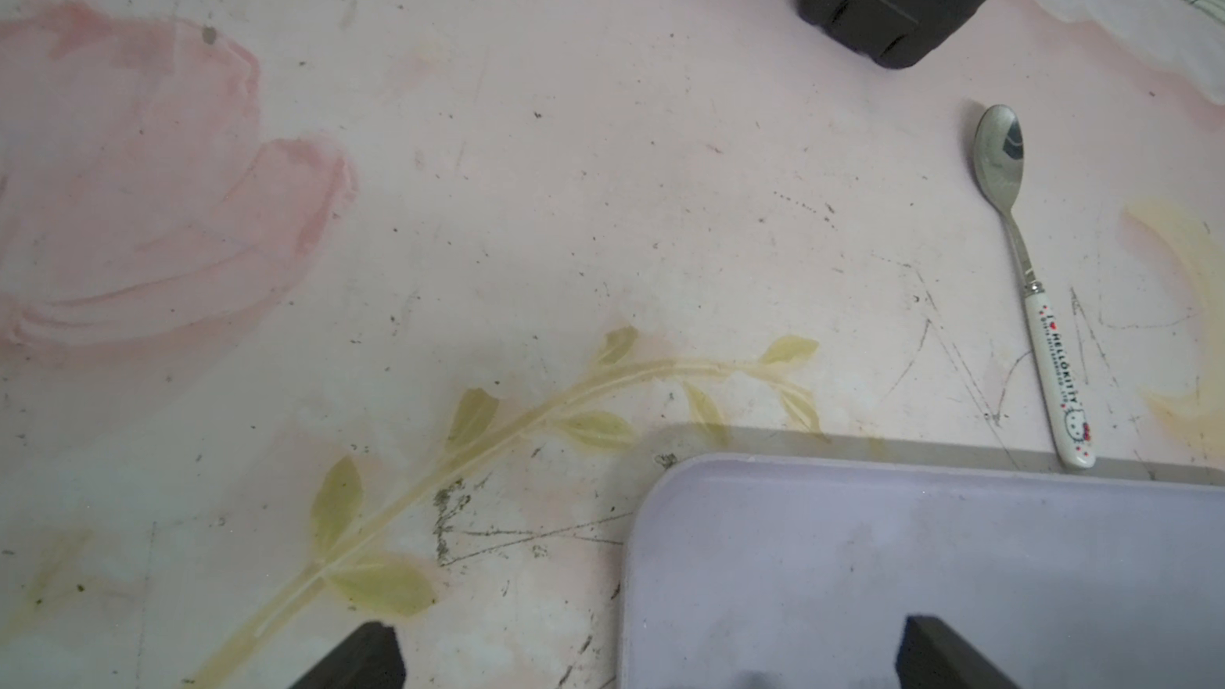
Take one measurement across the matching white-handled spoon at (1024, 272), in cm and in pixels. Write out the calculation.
Actual size ≈ 17.6 cm
Edge pixels: (987, 109), (1070, 468)
Size in pixels = √((1070 - 987)² + (468 - 109)²) = 368 px
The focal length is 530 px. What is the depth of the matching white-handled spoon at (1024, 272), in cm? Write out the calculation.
Distance from the camera = focal length · actual size / size in pixels = 530 · 17.6 / 368 = 25.3 cm
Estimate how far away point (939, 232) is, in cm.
26.6
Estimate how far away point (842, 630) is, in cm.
20.2
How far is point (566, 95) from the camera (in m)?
0.217
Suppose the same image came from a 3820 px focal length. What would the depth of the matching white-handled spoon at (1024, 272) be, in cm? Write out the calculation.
Distance from the camera = focal length · actual size / size in pixels = 3820 · 17.6 / 368 = 182.7 cm
